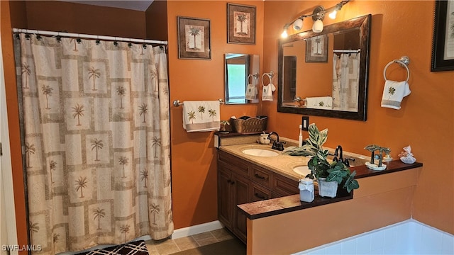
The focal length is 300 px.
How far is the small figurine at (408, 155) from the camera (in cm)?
182.9
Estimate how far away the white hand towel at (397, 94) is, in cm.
184.1
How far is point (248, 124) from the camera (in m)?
3.070
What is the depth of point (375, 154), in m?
1.774
